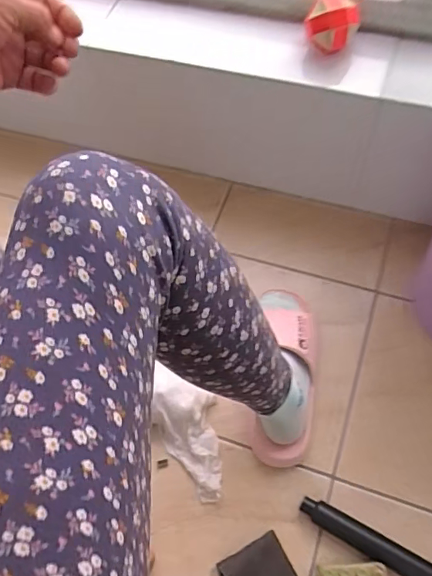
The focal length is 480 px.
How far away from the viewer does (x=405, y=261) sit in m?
0.777

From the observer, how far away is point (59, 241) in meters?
0.305

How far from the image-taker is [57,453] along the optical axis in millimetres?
271

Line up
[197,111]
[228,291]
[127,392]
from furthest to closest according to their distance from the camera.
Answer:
1. [197,111]
2. [228,291]
3. [127,392]

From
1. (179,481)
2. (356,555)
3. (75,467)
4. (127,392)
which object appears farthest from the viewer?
(179,481)

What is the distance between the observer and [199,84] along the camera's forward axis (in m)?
0.735

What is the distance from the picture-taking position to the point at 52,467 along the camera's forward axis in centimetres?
26.7

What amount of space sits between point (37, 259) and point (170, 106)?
58.5cm

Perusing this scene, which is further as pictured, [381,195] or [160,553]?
[381,195]

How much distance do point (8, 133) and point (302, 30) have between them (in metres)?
0.634

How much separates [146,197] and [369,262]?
0.551 metres

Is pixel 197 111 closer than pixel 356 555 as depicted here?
No

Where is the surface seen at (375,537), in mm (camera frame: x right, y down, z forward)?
(207, 325, 616)

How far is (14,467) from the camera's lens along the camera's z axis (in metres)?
0.263

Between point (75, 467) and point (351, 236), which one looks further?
point (351, 236)

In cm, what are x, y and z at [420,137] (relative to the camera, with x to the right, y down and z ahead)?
(29.6, -21.8, 69.4)

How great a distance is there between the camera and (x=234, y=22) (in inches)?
30.88

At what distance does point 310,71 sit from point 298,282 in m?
0.327

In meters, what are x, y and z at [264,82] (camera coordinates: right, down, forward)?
(0.069, -0.292, 0.685)

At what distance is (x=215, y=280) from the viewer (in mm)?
401

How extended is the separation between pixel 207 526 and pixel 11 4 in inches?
24.90

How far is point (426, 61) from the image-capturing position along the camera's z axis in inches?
27.17

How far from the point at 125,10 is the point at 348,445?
2.588 feet
